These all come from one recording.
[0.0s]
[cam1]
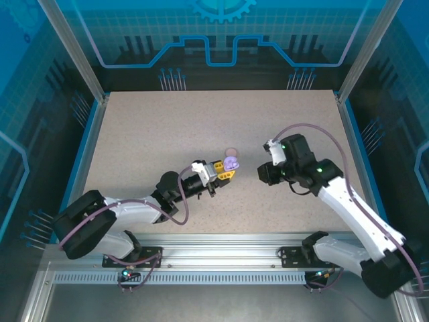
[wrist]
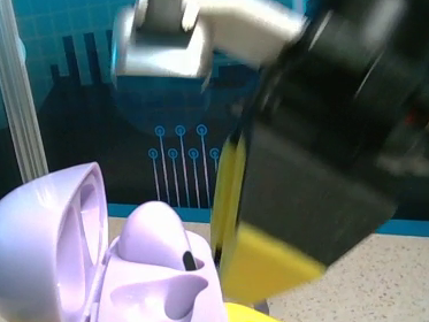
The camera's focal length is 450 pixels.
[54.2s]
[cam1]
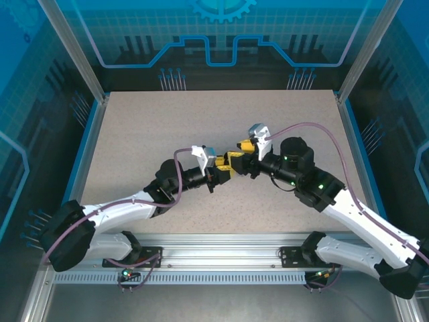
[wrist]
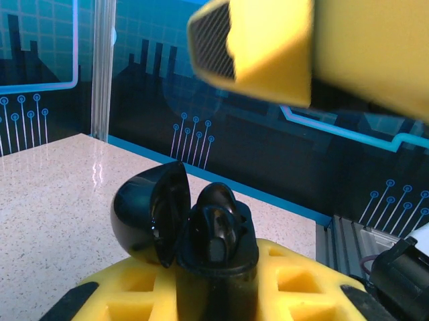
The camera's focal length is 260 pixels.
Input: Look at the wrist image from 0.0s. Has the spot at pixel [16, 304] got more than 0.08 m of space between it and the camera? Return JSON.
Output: {"value": false}
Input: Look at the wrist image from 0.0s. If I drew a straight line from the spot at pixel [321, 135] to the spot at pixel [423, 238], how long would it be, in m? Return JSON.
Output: {"value_m": 0.490}
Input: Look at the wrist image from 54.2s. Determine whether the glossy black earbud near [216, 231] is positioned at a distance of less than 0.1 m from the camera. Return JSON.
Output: {"value": true}
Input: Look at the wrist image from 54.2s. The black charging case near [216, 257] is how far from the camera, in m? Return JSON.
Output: {"value_m": 0.062}
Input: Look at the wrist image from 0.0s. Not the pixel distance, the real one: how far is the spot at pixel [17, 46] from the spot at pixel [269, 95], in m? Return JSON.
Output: {"value_m": 0.720}
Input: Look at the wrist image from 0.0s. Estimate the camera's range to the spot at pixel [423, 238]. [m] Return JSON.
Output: {"value_m": 0.593}
